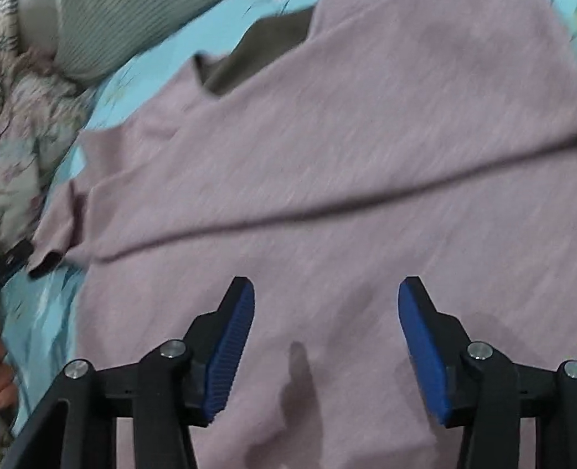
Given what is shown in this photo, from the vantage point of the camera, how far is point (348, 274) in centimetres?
16.4

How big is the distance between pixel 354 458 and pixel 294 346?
0.209 ft

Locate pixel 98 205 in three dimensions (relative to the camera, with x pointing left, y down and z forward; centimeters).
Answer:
(19.7, -2.5, 31.2)

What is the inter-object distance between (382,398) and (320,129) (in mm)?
163

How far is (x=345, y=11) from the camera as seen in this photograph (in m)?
0.230

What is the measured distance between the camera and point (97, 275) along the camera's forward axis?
28.2 centimetres

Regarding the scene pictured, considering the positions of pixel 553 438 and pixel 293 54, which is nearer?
pixel 553 438

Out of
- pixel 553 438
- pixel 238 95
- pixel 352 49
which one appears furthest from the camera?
pixel 238 95

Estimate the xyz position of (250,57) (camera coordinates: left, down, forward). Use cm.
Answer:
(3.9, -16.3, 28.5)

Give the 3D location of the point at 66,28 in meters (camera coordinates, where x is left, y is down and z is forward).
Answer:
(0.422, -0.352, 0.436)

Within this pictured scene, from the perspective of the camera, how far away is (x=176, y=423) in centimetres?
6.0

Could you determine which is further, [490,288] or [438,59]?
[438,59]

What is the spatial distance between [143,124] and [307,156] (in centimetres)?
27.0

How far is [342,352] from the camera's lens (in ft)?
0.493

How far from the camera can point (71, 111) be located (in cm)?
56.4

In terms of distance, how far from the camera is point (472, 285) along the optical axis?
13.3cm

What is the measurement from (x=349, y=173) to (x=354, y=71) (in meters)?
0.081

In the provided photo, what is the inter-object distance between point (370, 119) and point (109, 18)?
0.496m

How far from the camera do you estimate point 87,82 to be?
576 millimetres

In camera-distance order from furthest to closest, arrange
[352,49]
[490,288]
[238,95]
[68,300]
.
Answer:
[68,300]
[238,95]
[352,49]
[490,288]

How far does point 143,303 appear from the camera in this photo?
9.50 inches

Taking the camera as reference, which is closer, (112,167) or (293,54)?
(293,54)

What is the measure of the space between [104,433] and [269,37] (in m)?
0.310
